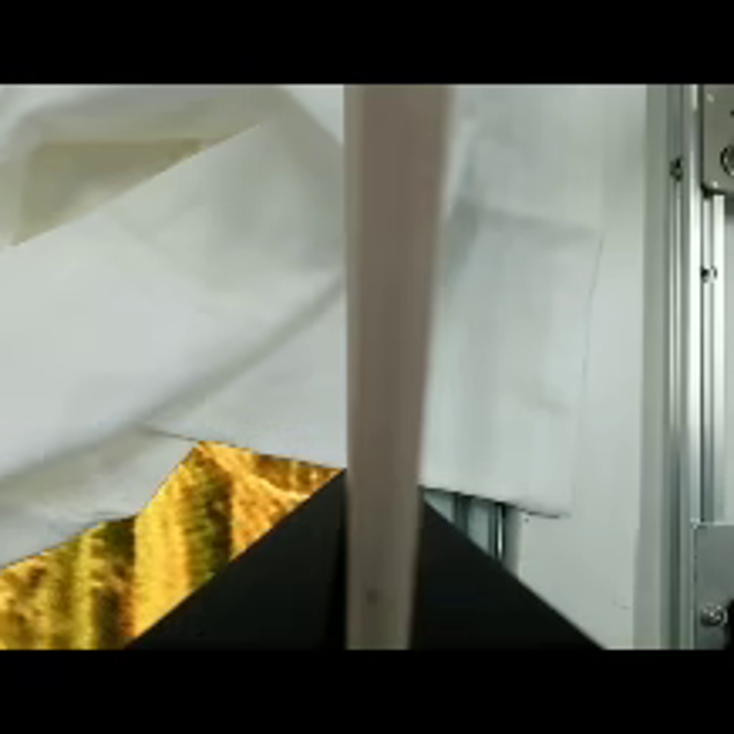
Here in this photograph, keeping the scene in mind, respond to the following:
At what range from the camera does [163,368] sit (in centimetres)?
31.2

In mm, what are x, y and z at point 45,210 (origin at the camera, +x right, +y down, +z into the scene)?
(-124, -61, 310)

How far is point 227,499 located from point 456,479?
0.322 ft

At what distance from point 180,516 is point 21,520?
0.058m

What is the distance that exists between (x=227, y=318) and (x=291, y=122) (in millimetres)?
85

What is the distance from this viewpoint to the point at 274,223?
1.097 ft

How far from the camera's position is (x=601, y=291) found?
380 millimetres

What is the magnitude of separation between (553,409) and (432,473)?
0.211 feet

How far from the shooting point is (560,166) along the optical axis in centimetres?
38.1

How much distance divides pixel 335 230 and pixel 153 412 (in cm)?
10.8

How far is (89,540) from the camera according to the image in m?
0.302

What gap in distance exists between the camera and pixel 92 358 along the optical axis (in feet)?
0.999

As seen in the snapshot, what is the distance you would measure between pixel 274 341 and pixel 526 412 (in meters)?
0.117

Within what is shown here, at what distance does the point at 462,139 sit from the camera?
368 millimetres

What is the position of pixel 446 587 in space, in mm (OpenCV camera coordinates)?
(7, 21, 76)

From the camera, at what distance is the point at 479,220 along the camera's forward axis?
1.200ft

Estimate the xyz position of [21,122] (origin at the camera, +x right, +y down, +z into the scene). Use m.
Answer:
(-0.127, -0.090, 0.295)

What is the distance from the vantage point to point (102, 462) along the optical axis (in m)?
0.307
